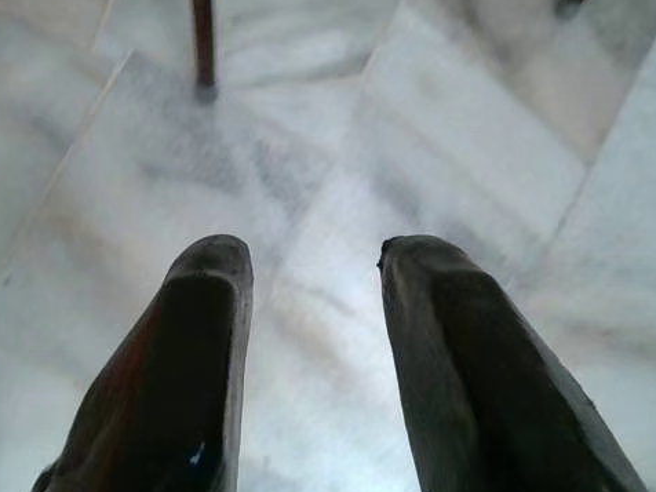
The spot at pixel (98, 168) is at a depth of 23.9 inches.
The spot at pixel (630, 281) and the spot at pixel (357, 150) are 15.6 inches apart.
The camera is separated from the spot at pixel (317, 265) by 25.9 inches.
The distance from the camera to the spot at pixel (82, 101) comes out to 23.8 inches.
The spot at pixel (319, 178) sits 26.0 inches from the camera.
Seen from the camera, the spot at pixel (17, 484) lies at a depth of 23.4 inches.
